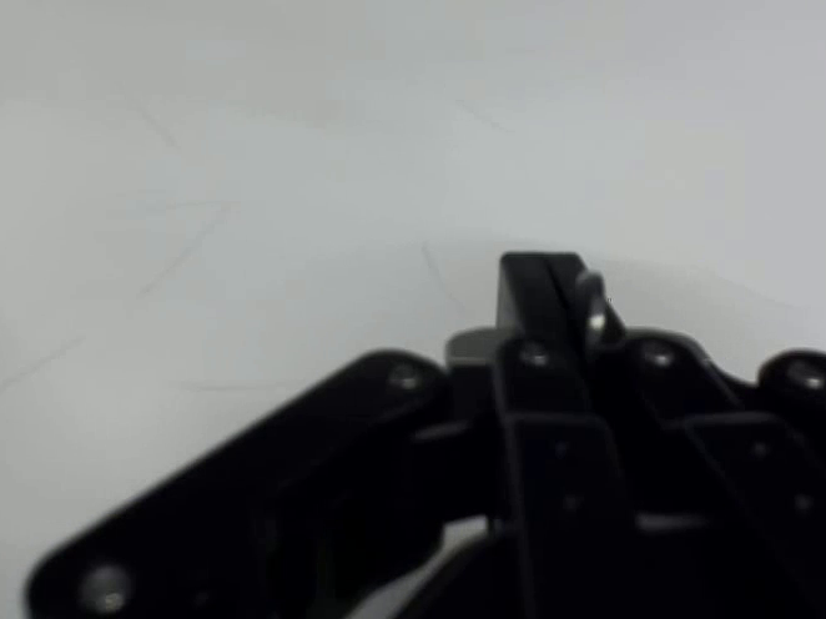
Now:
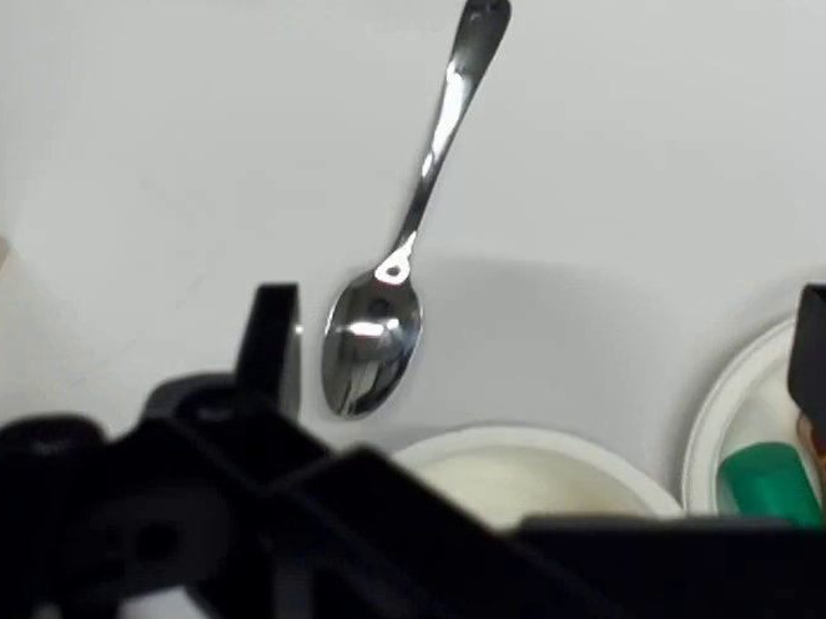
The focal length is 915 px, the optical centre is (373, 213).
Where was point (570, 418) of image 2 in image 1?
hidden
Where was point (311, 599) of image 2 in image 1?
on the gripper
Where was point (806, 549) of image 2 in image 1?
on the gripper
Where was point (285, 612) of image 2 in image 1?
on the gripper
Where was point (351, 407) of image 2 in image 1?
hidden
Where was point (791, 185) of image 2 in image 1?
out of view
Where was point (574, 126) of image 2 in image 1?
[705, 75]
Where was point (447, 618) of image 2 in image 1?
on the gripper
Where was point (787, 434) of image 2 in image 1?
out of view
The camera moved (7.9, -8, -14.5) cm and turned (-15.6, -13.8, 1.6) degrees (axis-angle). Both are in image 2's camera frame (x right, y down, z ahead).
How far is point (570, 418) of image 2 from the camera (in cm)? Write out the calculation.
Match in image 1: hidden, so can't triangulate
Depth by eye ≈ 38.0 cm
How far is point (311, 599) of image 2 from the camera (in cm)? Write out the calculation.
Match in image 1: it moves with the camera, so can't triangulate
Depth by eye ≈ 9.8 cm
